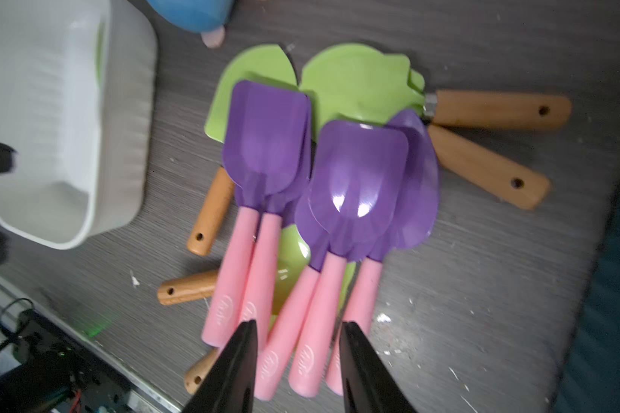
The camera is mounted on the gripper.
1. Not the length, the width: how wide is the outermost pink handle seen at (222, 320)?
2.2cm
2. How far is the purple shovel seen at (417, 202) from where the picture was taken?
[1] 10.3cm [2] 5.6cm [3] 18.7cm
3
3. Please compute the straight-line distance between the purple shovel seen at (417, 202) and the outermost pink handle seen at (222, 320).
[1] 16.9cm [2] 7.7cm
1
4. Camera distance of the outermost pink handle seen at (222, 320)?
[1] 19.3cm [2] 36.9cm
1
